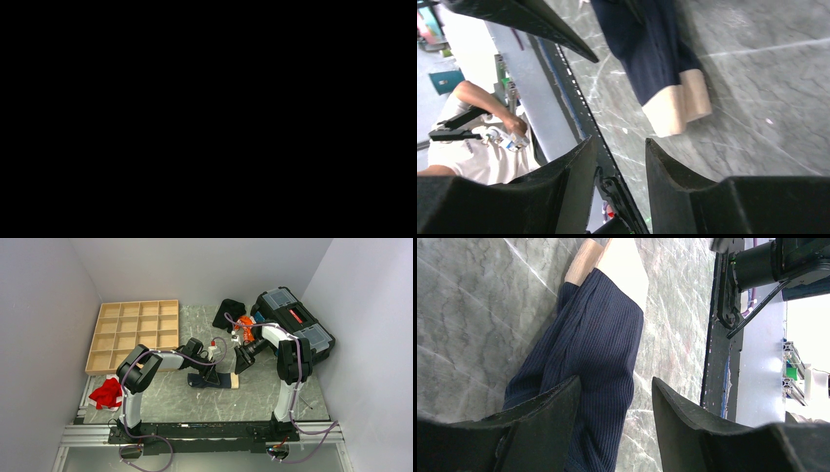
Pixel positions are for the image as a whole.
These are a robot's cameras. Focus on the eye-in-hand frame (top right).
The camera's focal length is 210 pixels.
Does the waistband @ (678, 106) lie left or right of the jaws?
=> Right
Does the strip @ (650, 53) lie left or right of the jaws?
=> Right
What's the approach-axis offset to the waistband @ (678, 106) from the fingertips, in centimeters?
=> About 2.3 cm
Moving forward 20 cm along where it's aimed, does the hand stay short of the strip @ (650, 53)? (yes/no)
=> No
